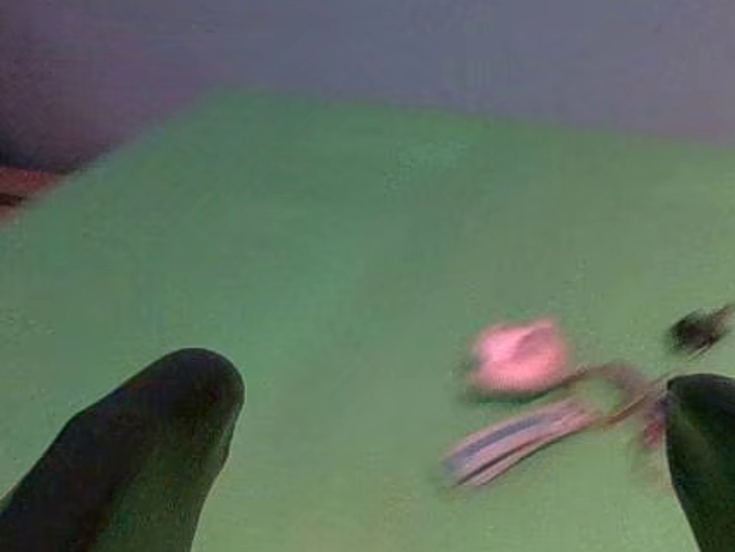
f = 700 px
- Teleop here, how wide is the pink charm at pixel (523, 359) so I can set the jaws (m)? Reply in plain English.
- For the pink charm at pixel (523, 359), the width is 0.038 m.
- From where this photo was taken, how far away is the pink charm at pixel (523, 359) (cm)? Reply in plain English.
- The depth of the pink charm at pixel (523, 359) is 28.5 cm.
